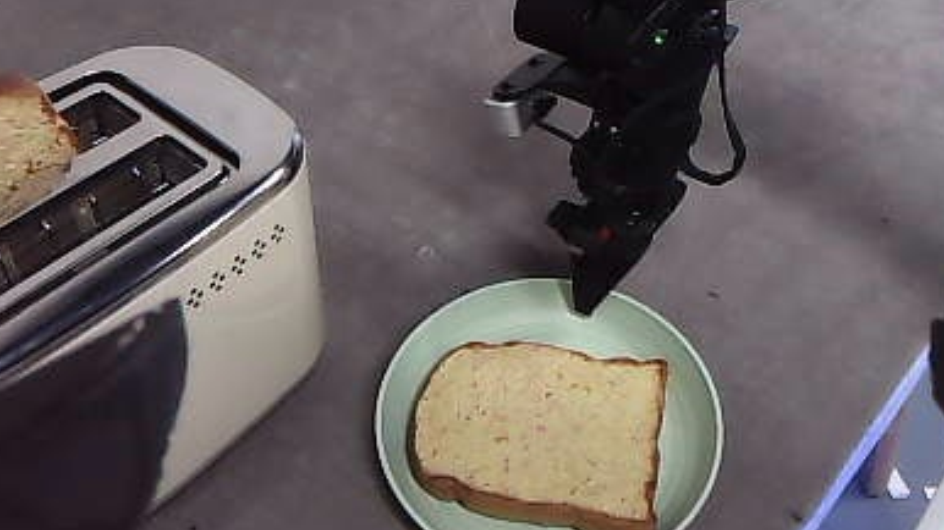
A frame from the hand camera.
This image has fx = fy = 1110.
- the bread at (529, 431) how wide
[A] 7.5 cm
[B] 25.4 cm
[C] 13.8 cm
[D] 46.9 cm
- C
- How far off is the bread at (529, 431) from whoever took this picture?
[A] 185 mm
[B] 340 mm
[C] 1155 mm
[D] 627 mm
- D
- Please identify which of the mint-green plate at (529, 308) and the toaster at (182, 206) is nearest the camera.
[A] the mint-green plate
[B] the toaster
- B
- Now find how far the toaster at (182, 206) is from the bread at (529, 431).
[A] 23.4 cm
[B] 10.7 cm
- A
